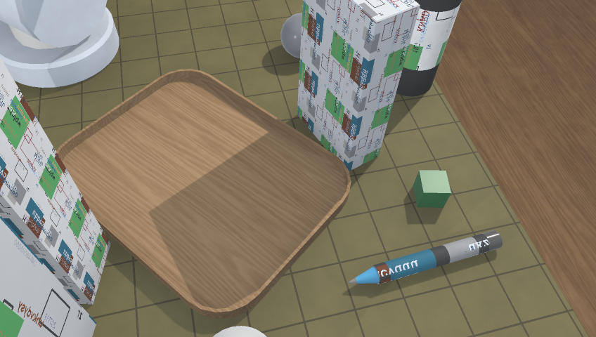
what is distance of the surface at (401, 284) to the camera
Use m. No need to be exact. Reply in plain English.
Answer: 0.42 metres or so.
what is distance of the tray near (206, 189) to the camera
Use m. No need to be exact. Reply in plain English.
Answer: 0.47 metres or so.
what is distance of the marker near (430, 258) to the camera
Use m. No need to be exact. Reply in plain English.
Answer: 0.42 metres or so.
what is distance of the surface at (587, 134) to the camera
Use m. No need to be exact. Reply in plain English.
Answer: 1.64 metres or so.
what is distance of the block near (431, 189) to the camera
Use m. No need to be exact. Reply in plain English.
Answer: 0.45 metres or so.
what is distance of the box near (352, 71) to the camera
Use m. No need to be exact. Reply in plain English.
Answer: 0.40 metres or so.
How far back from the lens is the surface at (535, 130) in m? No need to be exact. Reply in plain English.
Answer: I'd say 1.64 metres.
